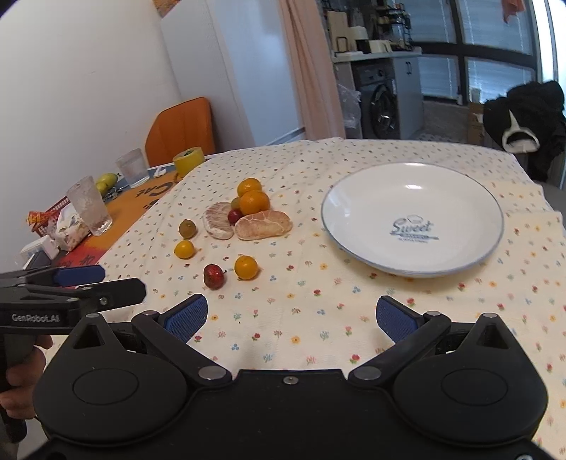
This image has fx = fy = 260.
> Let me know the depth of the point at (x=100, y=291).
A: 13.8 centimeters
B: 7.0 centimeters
A
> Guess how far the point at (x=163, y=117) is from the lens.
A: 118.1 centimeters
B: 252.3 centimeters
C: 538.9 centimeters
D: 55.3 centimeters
A
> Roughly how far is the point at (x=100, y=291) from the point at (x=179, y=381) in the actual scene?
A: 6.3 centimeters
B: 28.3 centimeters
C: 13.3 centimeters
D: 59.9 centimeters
C
